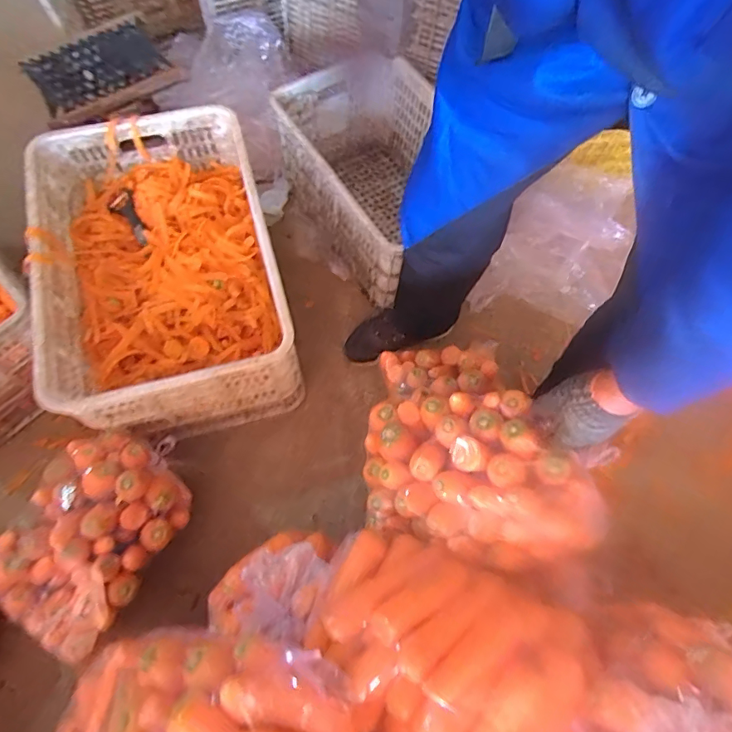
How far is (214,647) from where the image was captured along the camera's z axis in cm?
50.3

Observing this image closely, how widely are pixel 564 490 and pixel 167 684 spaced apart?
52.3 cm

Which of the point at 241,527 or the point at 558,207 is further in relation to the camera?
the point at 558,207

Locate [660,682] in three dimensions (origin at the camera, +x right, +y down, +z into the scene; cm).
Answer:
(33.8, 36.4, 53.8)

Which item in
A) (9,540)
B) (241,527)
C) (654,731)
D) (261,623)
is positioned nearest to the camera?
(654,731)

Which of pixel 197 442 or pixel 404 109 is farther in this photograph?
pixel 404 109

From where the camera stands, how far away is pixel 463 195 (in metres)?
0.613

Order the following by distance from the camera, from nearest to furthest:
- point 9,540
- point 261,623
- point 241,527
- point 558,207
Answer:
point 261,623, point 9,540, point 241,527, point 558,207

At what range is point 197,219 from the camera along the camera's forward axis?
41.14 inches

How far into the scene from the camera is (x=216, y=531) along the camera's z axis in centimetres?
95.9

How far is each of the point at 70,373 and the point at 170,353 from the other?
0.177 metres

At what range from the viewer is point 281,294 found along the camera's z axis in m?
0.852

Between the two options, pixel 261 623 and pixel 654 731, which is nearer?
pixel 654 731

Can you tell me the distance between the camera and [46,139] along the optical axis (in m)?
0.942

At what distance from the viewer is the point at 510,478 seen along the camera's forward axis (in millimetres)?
630

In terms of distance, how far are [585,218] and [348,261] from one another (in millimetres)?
611

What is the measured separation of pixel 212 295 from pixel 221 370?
0.257 m

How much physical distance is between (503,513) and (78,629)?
27.67 inches

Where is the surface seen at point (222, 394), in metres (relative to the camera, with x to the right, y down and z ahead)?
(-0.277, 0.055, 0.901)

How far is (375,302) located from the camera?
1.188 meters

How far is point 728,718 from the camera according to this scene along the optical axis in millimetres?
502

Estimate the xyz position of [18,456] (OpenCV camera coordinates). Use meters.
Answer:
(-0.804, 0.210, 1.083)

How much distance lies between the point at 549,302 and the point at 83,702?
1212mm
